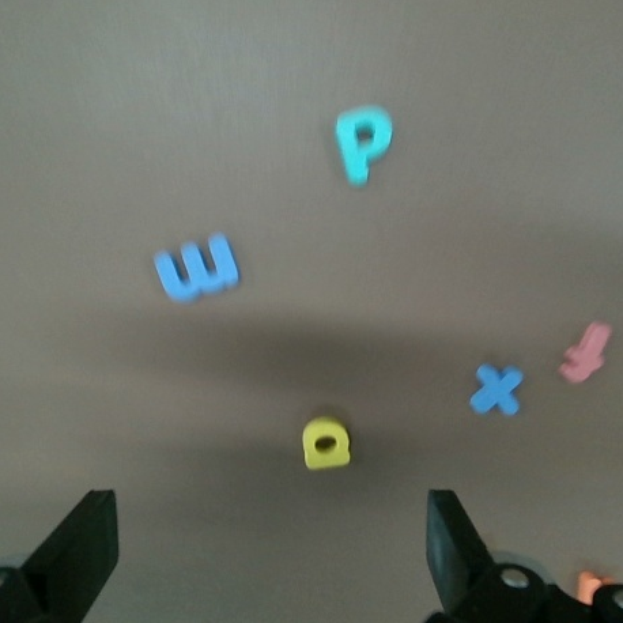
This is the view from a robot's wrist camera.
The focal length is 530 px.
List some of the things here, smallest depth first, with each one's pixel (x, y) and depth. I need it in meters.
turquoise letter P: [363, 133]; 0.254 m
blue letter E: [225, 275]; 0.254 m
blue letter X: [497, 388]; 0.274 m

